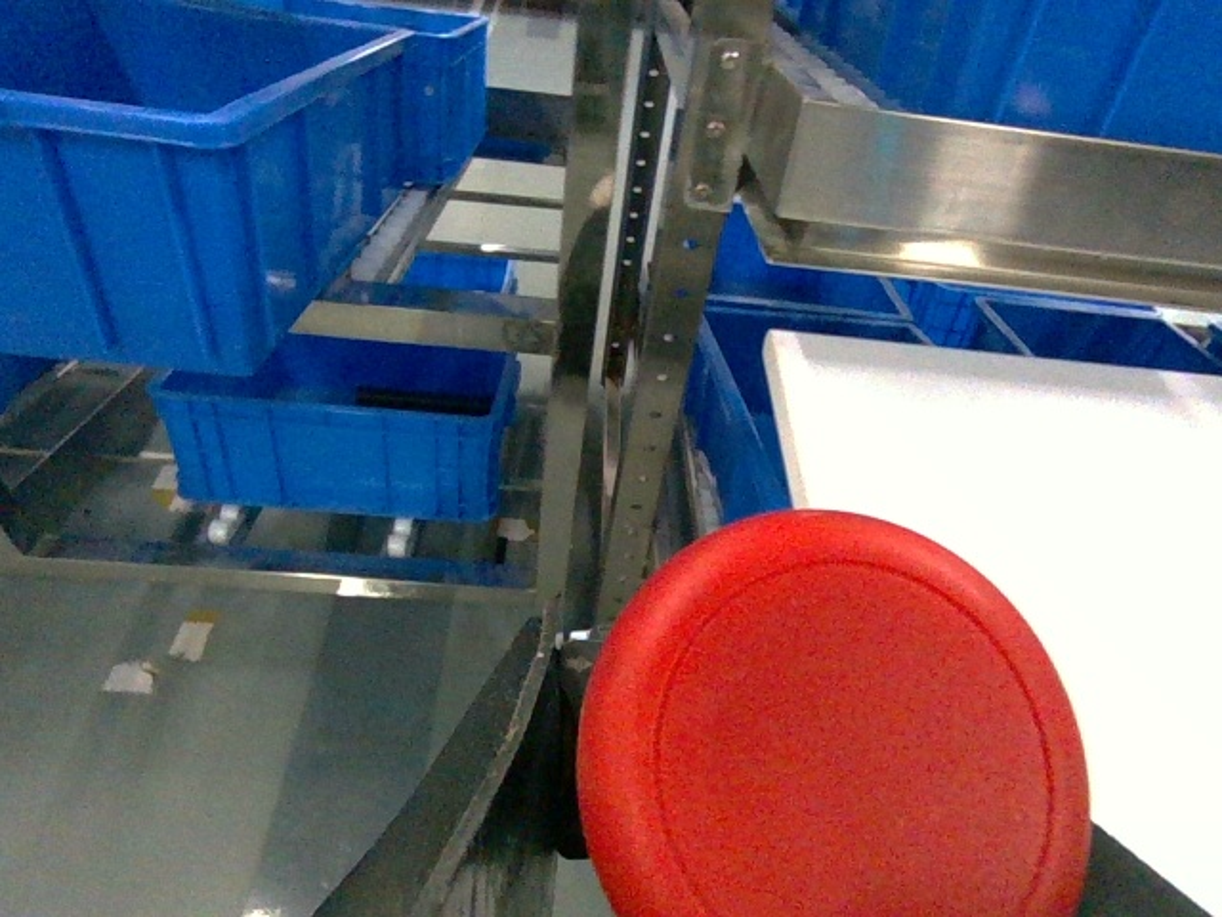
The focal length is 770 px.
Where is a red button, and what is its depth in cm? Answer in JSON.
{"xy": [829, 726], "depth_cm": 6.5}
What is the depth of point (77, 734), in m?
1.039
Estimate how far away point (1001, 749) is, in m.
0.065
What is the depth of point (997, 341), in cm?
126.1
